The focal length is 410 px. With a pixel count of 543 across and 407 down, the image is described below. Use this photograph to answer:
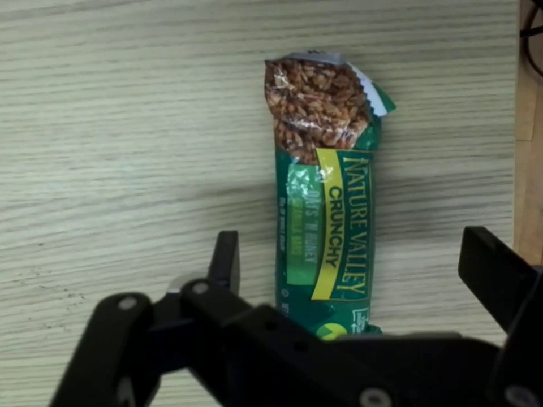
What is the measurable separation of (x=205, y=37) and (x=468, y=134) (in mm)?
124

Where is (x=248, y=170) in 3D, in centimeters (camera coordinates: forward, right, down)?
(18.8, -1.0, -1.5)

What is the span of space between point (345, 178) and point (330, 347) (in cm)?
9.2

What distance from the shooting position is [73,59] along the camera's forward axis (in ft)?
0.581

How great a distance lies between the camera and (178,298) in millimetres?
116

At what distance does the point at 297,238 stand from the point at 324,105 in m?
0.056

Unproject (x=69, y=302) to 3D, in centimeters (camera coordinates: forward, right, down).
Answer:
(20.2, -9.8, 4.8)

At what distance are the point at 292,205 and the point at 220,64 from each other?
6.9 centimetres

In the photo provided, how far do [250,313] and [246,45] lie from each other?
0.405 ft

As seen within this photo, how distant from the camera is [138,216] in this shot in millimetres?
193

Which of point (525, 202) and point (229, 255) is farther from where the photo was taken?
point (525, 202)

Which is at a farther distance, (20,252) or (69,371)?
(20,252)

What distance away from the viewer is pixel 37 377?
0.691ft

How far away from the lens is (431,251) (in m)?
0.198

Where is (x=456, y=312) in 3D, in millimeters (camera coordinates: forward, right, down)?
(205, 91, 54)

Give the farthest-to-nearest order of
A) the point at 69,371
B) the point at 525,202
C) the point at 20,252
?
1. the point at 525,202
2. the point at 20,252
3. the point at 69,371

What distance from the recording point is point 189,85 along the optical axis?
0.180 m

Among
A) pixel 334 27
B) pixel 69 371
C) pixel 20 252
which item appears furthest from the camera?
pixel 20 252

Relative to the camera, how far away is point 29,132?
18.4 centimetres

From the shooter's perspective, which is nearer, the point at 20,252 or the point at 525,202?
the point at 20,252

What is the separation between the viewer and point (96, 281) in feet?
0.655

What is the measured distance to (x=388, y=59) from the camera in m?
0.178

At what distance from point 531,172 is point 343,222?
3.039 feet
